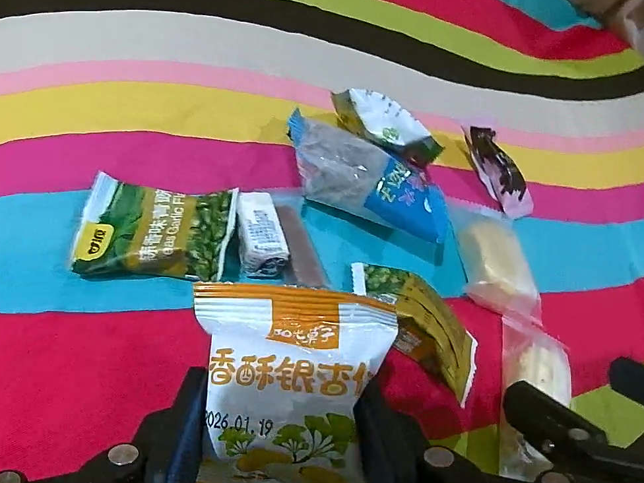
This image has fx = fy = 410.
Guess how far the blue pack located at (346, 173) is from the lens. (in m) I'd say 0.186 m.
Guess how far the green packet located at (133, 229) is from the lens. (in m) I'd say 0.161 m.
